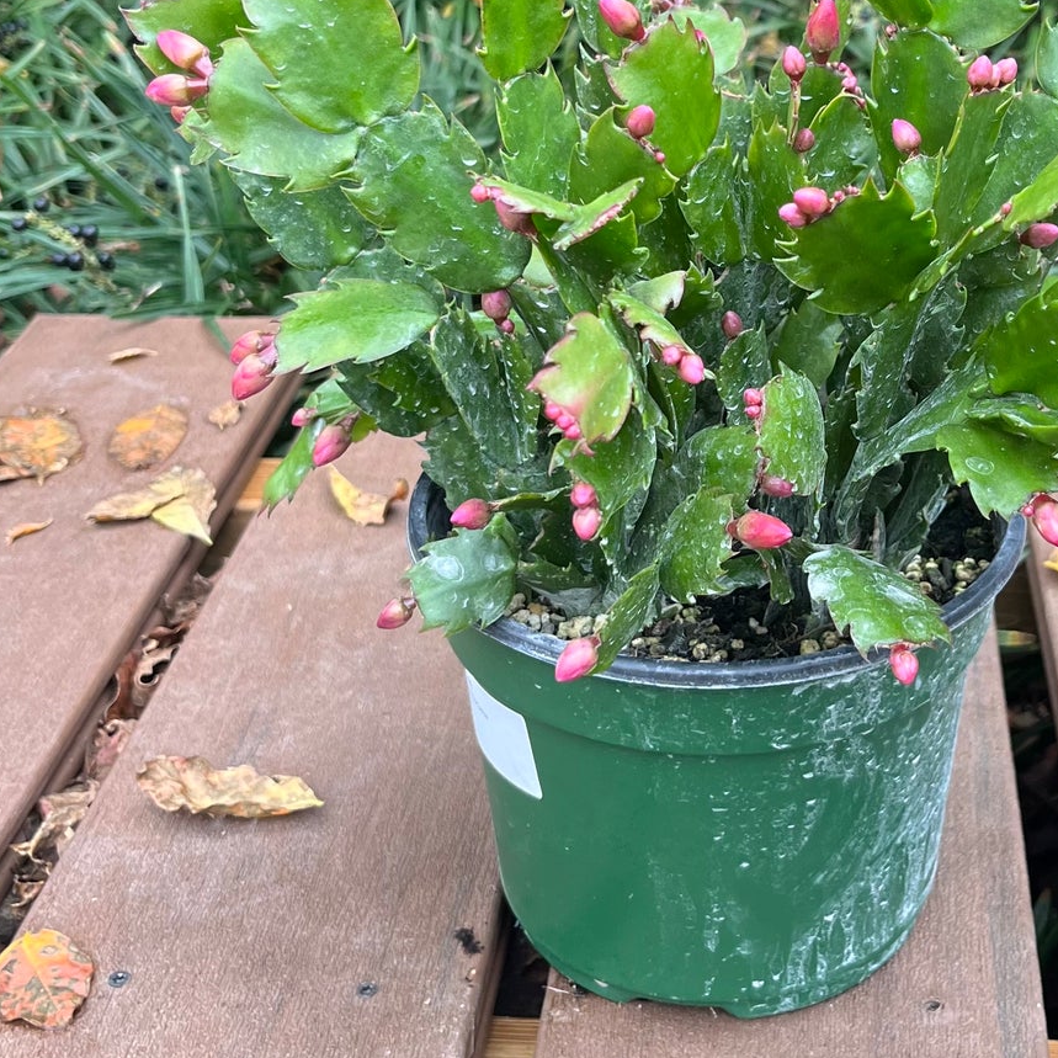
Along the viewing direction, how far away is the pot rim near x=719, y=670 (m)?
~0.530 metres

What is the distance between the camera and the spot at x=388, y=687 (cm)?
~71.8 centimetres

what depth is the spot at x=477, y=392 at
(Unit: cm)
~53.9 centimetres

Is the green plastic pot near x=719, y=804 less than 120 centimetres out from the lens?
Yes

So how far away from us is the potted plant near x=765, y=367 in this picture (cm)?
~54.7 centimetres

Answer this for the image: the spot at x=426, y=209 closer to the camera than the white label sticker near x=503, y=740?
Yes

